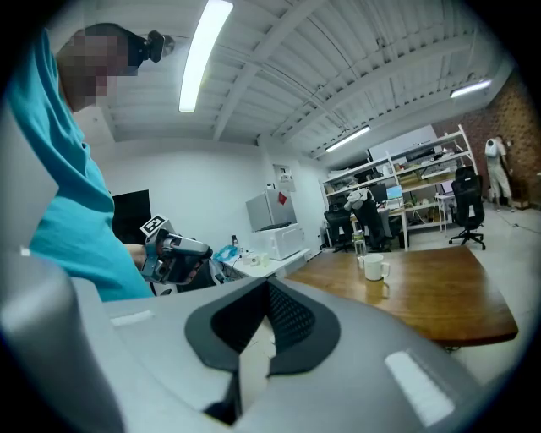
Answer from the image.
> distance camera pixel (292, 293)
Close to 0.08 metres.
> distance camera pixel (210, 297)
Close to 0.07 metres.
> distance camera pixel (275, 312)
Close to 0.09 metres.
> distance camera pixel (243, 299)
Close to 0.08 metres.
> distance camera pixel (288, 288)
Close to 0.09 metres.
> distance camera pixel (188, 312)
Close to 0.05 metres.
